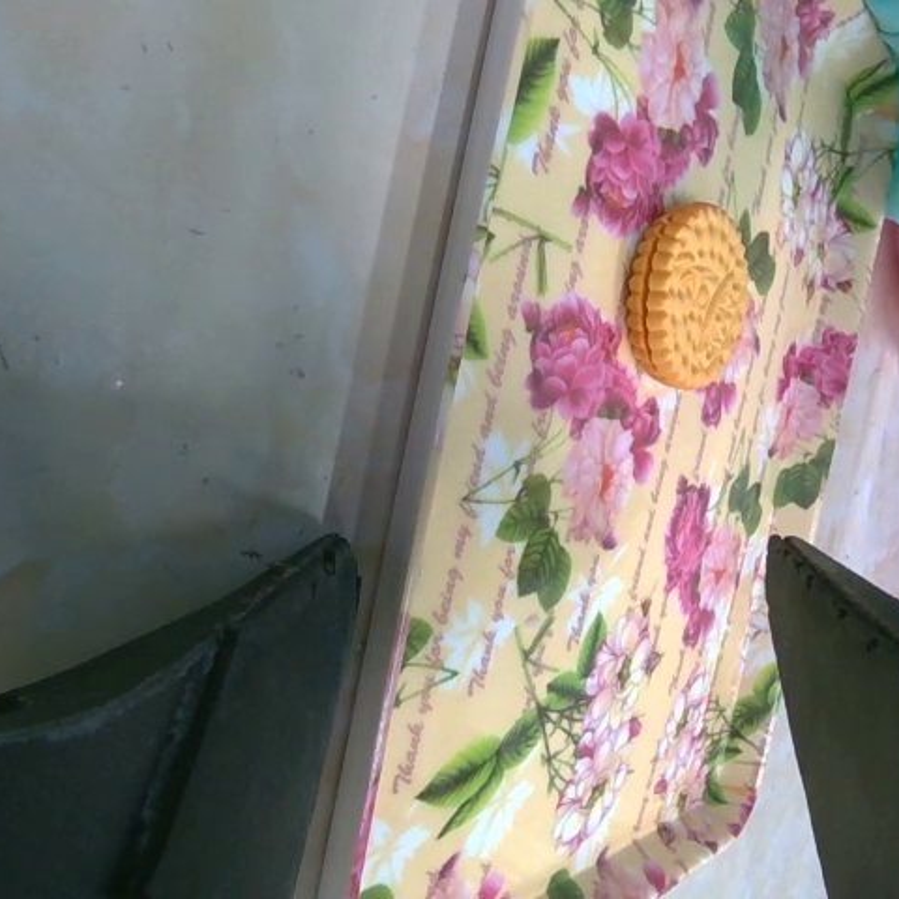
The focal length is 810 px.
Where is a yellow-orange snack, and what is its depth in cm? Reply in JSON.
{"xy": [692, 270], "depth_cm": 20.4}
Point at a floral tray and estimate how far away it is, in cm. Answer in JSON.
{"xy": [581, 703], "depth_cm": 22.4}
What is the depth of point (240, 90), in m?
0.121
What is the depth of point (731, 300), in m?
0.222
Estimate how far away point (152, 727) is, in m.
0.076
